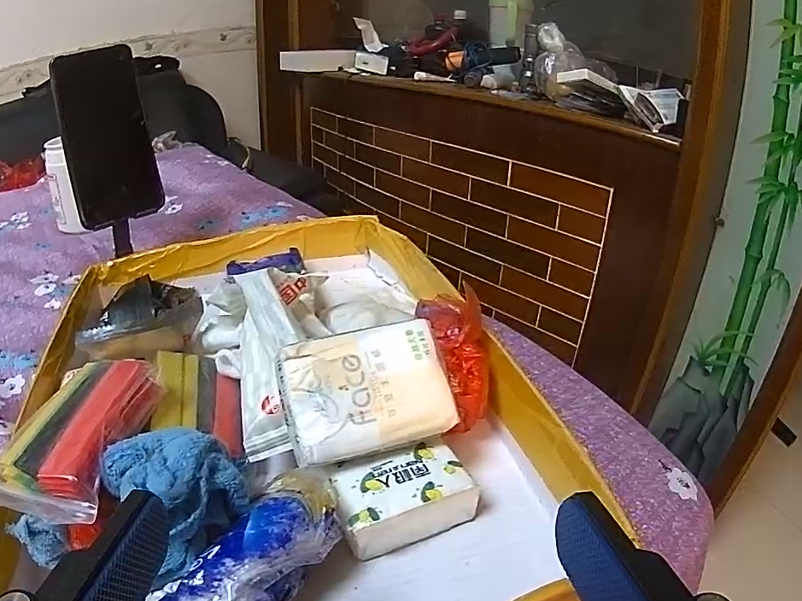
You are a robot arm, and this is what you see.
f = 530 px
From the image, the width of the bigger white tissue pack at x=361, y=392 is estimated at 65 millimetres.
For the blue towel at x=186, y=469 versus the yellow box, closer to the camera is the blue towel.
